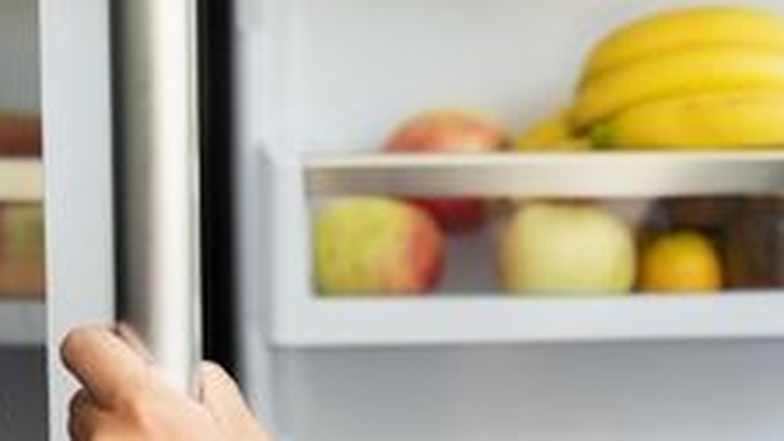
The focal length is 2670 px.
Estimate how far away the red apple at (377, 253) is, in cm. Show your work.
Edges: (310, 246), (445, 246)
Real size ~ 6.0 cm
Size in pixels = 445 - 310 = 135 px
Distance = focal length * real size / size in pixels = 2670 * 6.0 / 135 = 118.7 cm
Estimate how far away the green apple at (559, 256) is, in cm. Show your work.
Edges: (497, 250), (637, 250)
Real size ~ 6.3 cm
Size in pixels = 637 - 497 = 140 px
Distance = focal length * real size / size in pixels = 2670 * 6.3 / 140 = 120.2 cm
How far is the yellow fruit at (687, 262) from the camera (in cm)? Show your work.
Edges: (637, 269), (724, 269)
Real size ~ 4.0 cm
Size in pixels = 724 - 637 = 87 px
Distance = focal length * real size / size in pixels = 2670 * 4.0 / 87 = 122.8 cm
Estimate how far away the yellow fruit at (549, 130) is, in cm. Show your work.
Edges: (512, 140), (586, 135)
Real size ~ 3.3 cm
Size in pixels = sqrt((586 - 512)**2 + (140 - 135)**2) = 74 px
Distance = focal length * real size / size in pixels = 2670 * 3.3 / 74 = 119.1 cm
